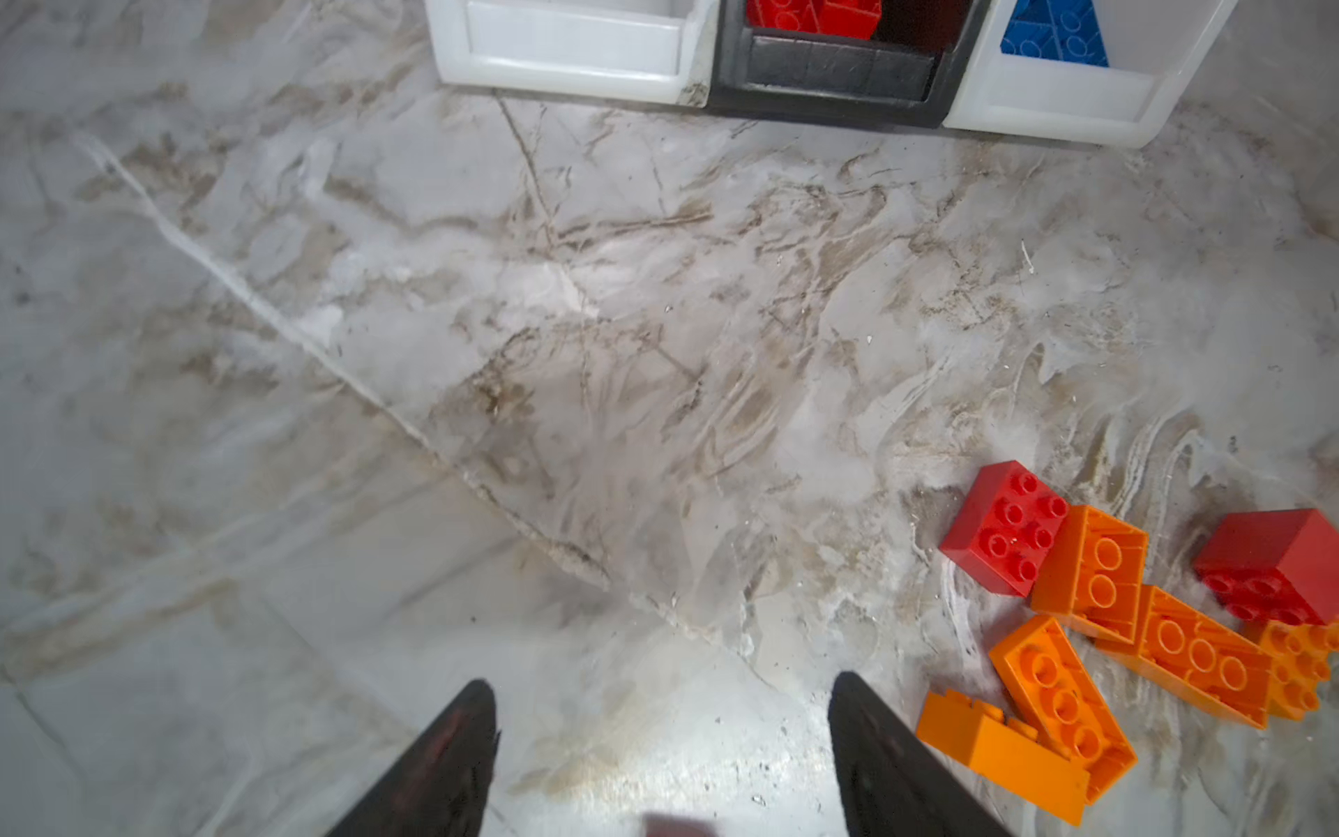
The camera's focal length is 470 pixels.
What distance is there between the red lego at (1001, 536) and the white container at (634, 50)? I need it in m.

approx 0.255 metres

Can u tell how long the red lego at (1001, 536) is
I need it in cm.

Maybe 5.2 centimetres.

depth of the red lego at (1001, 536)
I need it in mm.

I'd estimate 203 millimetres.

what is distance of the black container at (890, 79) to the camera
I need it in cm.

The black container at (890, 79) sits about 22.2 centimetres away.

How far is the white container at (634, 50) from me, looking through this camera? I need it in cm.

20.6 centimetres.

